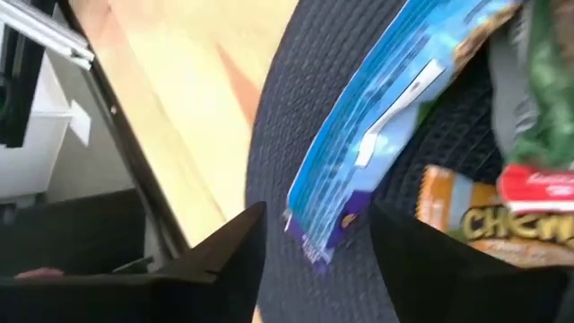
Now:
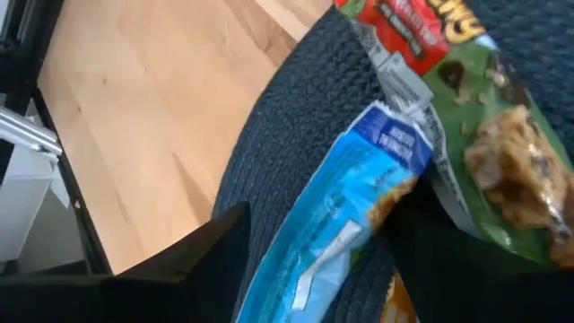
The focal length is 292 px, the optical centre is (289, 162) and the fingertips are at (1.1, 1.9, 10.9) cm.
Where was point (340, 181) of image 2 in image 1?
[422, 24]
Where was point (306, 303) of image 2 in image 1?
[369, 161]
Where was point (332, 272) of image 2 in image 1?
[401, 125]
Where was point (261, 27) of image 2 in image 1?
out of view
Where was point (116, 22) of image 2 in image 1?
out of view
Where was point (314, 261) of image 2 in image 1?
[384, 111]
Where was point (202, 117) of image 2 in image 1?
out of view
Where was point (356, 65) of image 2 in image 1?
out of view
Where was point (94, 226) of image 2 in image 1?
[133, 130]
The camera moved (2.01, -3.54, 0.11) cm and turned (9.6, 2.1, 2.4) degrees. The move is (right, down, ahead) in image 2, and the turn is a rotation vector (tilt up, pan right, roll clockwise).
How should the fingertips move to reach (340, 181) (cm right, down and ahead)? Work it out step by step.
Match in image 1: (422, 24)
Lens distortion: small
Corrected for the turn = (422, 24) rotated by (-9.6, -2.1, -2.4) degrees = (397, 77)
Parallax in y = 77 - 181 = -104 px
Pixels from centre = 77 - 162 = -85 px
Depth = (focal length · move down - pixels from centre · move ahead) / parallax = (292 · (-3.54) - (-85) · 0.11) / (-104) = (-1033.68 - (-9.35)) / (-104) = -1024.33 / (-104) = 9.8 cm
Right of the camera = (x - centre x) · depth / focal length = (340 - 289) · 9.8 / 292 = 1.7 cm
Down from the camera = (y - centre y) · depth / focal length = (181 - 162) · 9.8 / 292 = 0.6 cm
From the fingertips = (right, down, depth) - fingertips = (1.7, 0.6, 9.8) - (1.1, 1.9, 10.9) = (0.6, -1.3, -1.1) cm
Would the fingertips close on that exact spot? maybe
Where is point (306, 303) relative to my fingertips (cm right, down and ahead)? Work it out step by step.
Match in image 1: (369, 161)
Lens distortion: small
Corrected for the turn = (369, 161) rotated by (-9.6, -2.1, -2.4) degrees = (359, 207)
Parallax in y = 207 - 303 = -96 px
Pixels from centre = 207 - 162 = 45 px
Depth = (focal length · move down - pixels from centre · move ahead) / parallax = (292 · (-3.54) - 45 · 0.11) / (-96) = (-1033.68 - 4.95) / (-96) = -1038.63 / (-96) = 10.8 cm
Right of the camera = (x - centre x) · depth / focal length = (306 - 289) · 10.8 / 292 = 0.6 cm
Down from the camera = (y - centre y) · depth / focal length = (303 - 162) · 10.8 / 292 = 5.2 cm
From the fingertips = (right, down, depth) - fingertips = (0.6, 5.2, 10.8) - (1.1, 1.9, 10.9) = (-0.5, 3.3, -0.1) cm
Would the fingertips close on that exact spot? no
